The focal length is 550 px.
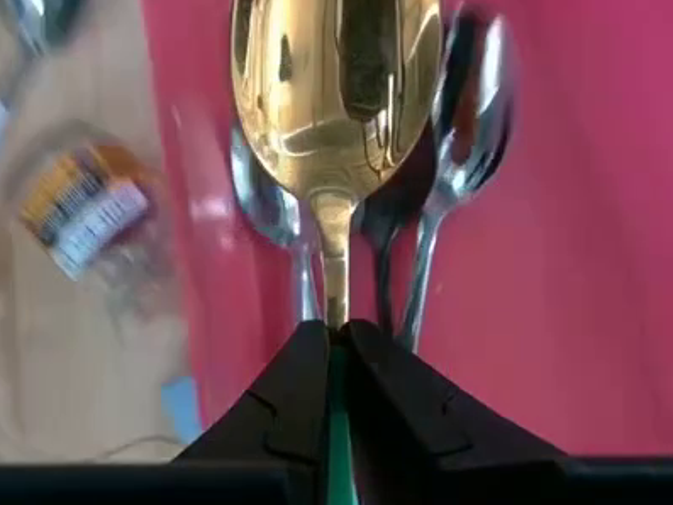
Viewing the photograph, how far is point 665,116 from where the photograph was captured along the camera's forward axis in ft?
0.652

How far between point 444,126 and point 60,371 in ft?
0.506

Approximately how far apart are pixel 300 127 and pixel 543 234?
12.1 cm

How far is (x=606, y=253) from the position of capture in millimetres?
195

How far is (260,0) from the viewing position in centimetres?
10.0

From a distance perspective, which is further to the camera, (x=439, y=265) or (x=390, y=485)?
(x=439, y=265)

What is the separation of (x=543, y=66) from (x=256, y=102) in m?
0.136

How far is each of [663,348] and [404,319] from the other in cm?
8.8

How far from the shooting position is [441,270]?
0.192m

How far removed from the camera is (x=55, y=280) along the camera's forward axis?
0.624 feet

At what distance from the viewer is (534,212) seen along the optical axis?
19.5 centimetres

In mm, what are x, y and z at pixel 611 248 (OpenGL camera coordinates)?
(93, 1, -195)

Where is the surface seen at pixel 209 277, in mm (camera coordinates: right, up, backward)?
(-44, -8, -188)

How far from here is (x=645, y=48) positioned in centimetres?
20.1

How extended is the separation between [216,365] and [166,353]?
0.061 ft

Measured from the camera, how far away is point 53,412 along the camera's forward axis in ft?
0.611

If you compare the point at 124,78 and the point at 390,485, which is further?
the point at 124,78

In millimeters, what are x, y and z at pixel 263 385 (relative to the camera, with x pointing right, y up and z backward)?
(-11, -19, -78)

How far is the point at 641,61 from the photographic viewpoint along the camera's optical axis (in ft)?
0.657

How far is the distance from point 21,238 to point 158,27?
92 millimetres
